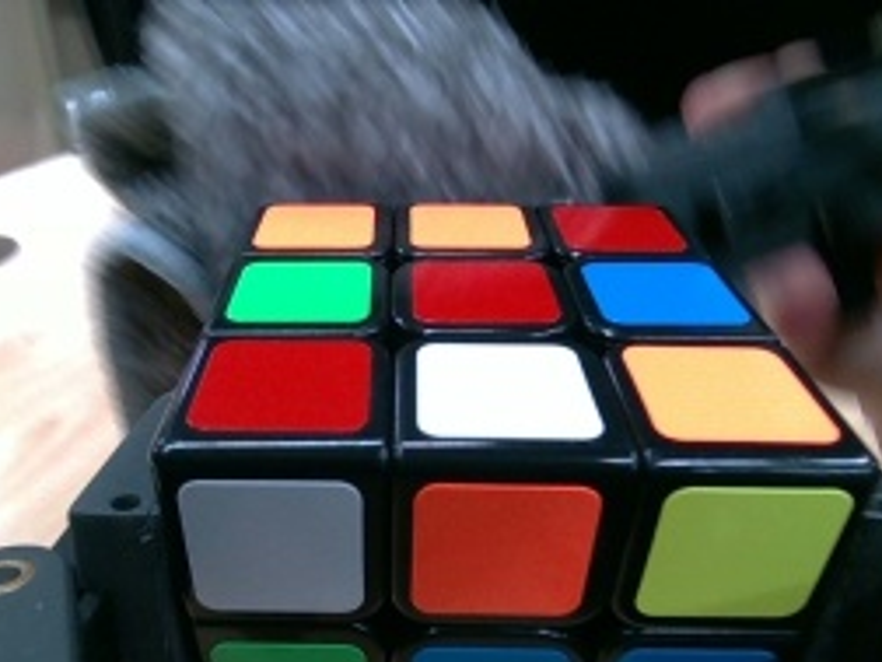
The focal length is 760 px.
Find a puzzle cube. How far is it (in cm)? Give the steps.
Pixel: (498, 527)
Edges: (167, 510), (850, 528)
Span in pixels = sqrt((850 - 167)^2 + (528 - 510)^2) = 683 px
Actual span: about 6.0 cm
Distance = focal length * actual span / span in pixels = 760 * 6.0 / 683 = 6.7 cm
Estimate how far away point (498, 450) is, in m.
0.065
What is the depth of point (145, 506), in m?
0.074
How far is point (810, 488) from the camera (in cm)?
6.4
